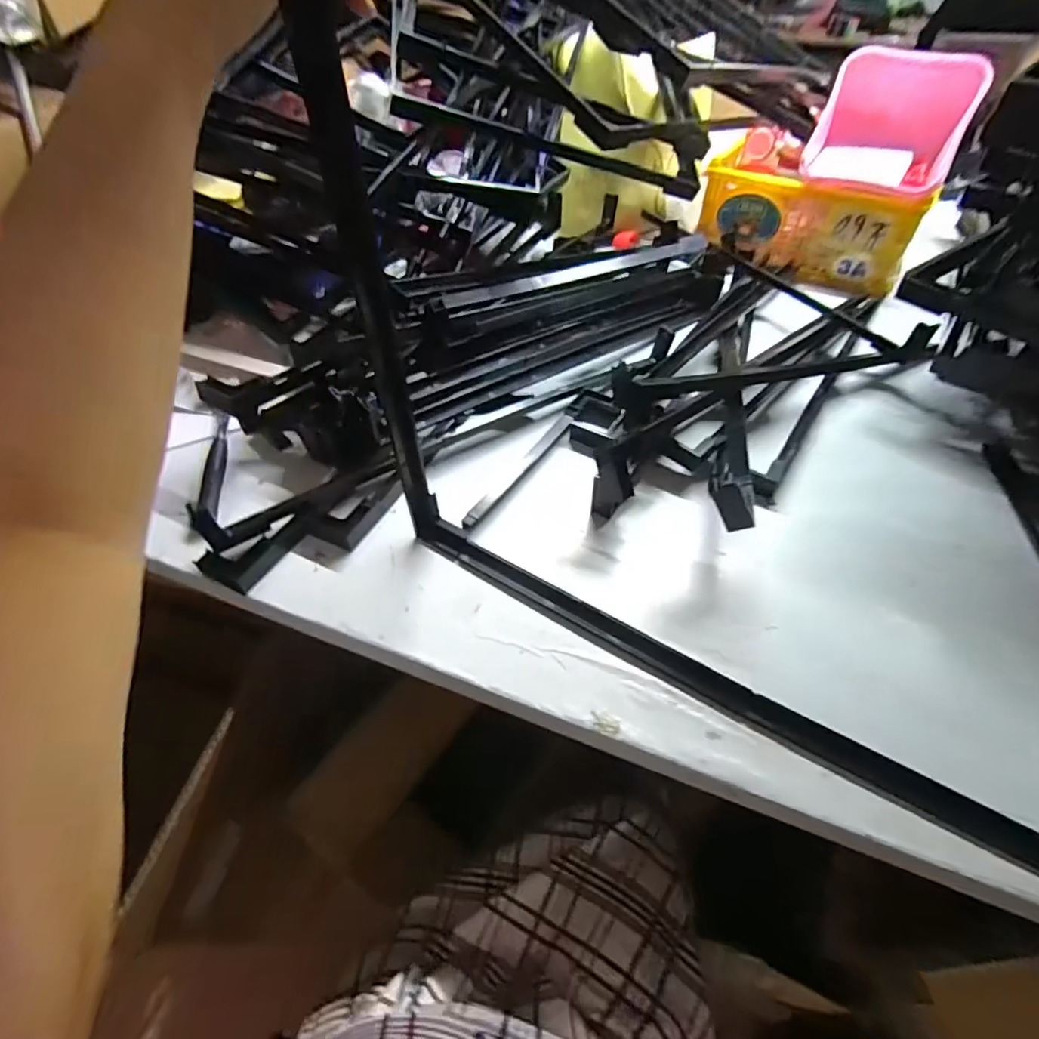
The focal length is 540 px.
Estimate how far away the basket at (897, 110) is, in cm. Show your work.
Opposite edges: (801, 175), (990, 63)
Actual size ≈ 33.0 cm
Size in pixels = √((990 - 801)² + (175 - 63)²) = 220 px
Distance = focal length × actual size / size in pixels = 540 × 33.0 / 220 = 81.0 cm
